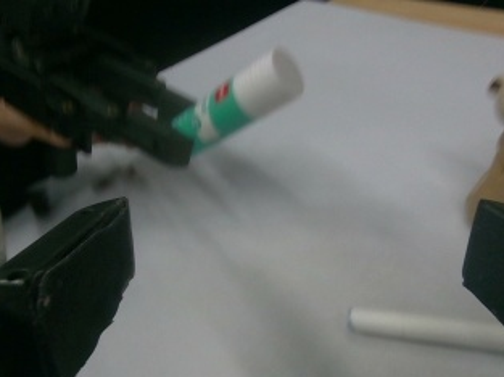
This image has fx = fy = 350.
The span of the glue stick @ (239, 99) from edge to edge is 2.3cm.
The estimated depth of the thin white stick @ (435, 329) from the camera is 17.0cm.
From where the picture was taken, the glue stick @ (239, 99) is about 16.9cm away.
